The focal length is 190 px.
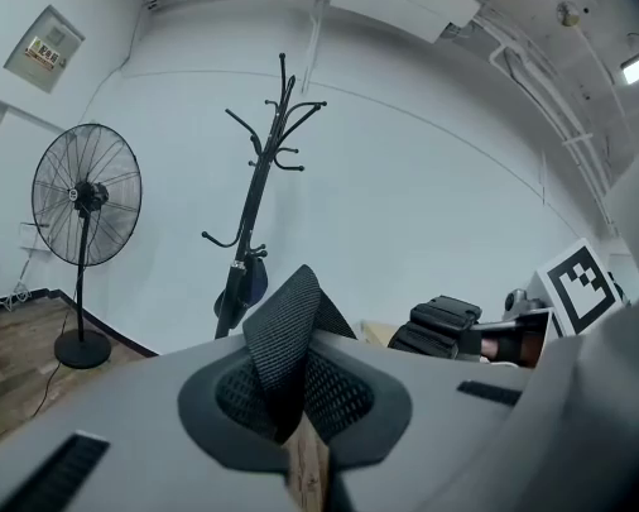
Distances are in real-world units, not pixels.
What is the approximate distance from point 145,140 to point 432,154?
2.090m

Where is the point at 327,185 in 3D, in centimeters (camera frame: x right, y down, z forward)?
(5.7, -42.4, 110.8)

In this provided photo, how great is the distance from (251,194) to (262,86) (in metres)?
1.020

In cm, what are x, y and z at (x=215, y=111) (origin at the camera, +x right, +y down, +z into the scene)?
(-66.8, -96.2, 94.2)

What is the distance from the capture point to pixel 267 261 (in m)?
1.078

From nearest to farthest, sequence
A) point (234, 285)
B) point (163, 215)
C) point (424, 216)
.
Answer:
point (234, 285) < point (163, 215) < point (424, 216)

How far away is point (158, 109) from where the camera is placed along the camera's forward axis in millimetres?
851

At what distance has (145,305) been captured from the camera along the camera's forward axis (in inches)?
38.04

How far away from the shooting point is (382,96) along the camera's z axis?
44.37 inches

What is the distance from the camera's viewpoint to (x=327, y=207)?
1.118 meters

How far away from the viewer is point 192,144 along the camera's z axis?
936 mm

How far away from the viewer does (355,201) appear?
1145 mm

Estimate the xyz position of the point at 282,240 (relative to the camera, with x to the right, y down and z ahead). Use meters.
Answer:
(-0.214, -0.086, 1.084)

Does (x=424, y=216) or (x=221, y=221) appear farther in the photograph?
(x=424, y=216)

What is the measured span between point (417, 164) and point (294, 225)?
3.142ft

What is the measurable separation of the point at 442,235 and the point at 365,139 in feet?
2.781

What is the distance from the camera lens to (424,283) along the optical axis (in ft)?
4.178

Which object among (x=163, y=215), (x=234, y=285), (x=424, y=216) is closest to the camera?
(x=234, y=285)

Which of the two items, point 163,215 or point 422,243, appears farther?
point 422,243

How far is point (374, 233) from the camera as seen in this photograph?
1.181 metres

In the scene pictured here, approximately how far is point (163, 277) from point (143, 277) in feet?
0.562

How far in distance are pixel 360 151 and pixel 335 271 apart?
780mm

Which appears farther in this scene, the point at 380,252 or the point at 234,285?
the point at 380,252
